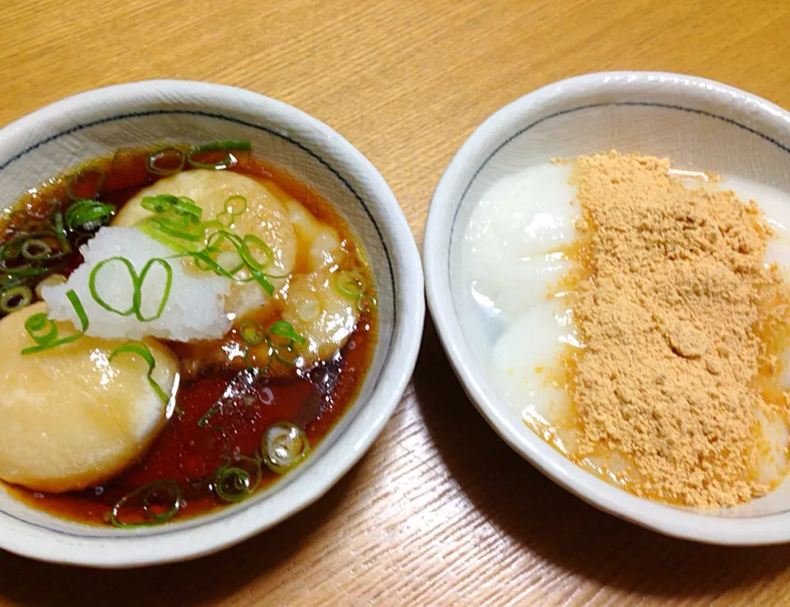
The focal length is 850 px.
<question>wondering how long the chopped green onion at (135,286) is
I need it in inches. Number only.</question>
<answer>0.8</answer>
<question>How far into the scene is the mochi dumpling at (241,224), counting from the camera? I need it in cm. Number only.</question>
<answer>23.8</answer>
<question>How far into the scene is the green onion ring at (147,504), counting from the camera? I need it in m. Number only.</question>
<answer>0.215</answer>
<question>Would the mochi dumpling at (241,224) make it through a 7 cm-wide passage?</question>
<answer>yes</answer>
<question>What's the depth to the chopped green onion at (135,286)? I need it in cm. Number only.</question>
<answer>21.2</answer>
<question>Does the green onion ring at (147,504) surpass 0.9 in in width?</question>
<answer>no</answer>
